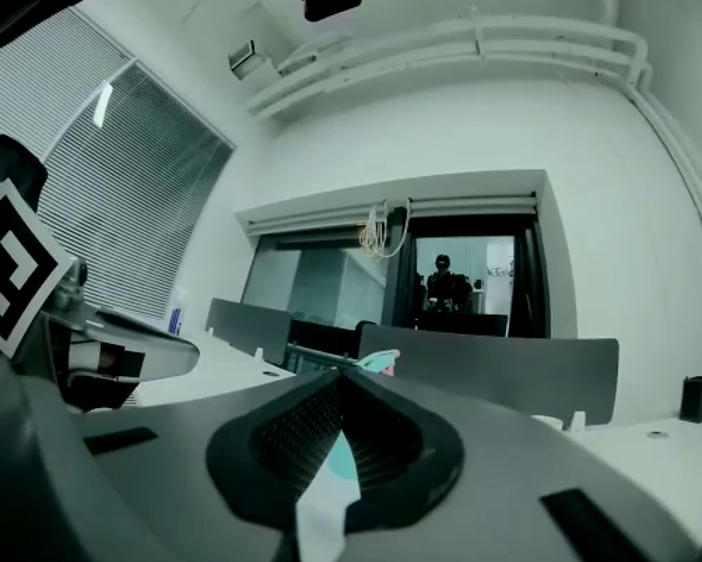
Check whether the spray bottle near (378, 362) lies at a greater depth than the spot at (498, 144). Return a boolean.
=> False
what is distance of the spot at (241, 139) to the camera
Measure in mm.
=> 1609
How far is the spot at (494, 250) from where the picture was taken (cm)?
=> 116.6
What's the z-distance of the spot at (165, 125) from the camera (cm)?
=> 100.9
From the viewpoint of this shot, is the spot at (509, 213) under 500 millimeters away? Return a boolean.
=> False
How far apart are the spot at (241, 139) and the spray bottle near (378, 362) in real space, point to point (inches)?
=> 87.9
